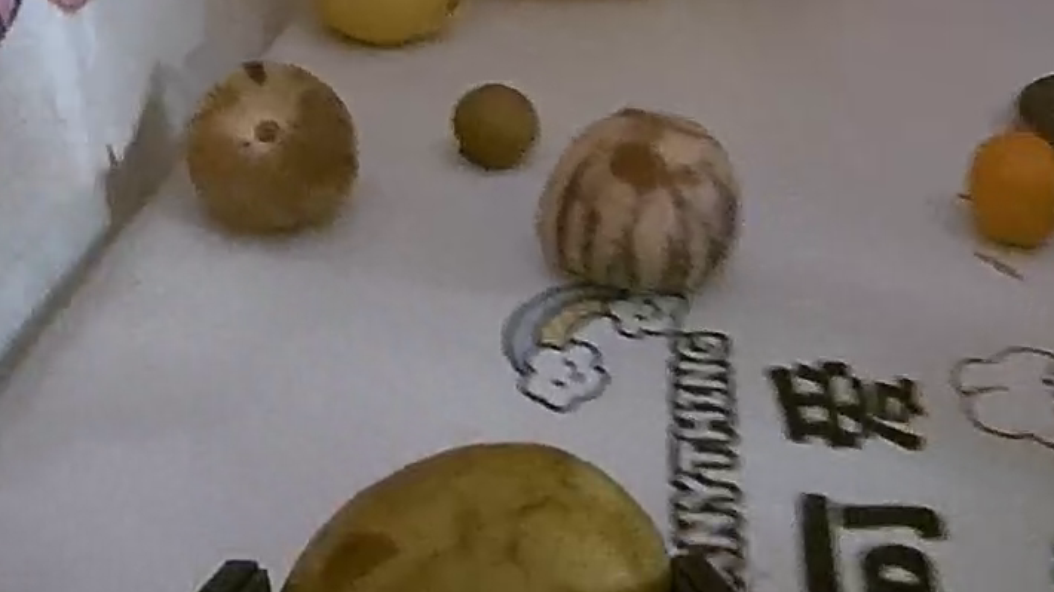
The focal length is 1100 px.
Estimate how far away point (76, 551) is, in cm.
21.6
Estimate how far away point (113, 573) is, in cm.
21.2
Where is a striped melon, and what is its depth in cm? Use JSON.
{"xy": [639, 195], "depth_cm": 26.9}
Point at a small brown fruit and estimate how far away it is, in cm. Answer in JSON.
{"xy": [493, 123], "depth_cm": 34.2}
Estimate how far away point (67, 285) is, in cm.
29.1
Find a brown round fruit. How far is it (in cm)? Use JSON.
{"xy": [270, 146], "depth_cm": 30.3}
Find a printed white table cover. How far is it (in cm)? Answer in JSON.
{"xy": [839, 61], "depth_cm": 41.6}
